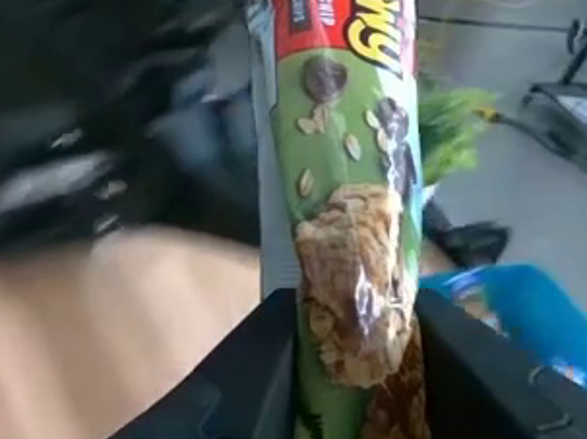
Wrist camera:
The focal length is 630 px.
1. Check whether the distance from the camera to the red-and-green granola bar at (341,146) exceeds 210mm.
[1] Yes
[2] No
[2] No
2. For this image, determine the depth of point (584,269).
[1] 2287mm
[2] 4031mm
[1] 2287mm
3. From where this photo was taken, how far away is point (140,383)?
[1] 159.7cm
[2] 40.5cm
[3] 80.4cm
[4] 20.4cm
[2] 40.5cm
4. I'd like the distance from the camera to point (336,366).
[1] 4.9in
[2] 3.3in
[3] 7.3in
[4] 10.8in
[2] 3.3in
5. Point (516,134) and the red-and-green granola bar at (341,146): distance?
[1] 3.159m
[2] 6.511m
[1] 3.159m
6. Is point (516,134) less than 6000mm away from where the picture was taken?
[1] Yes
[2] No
[1] Yes
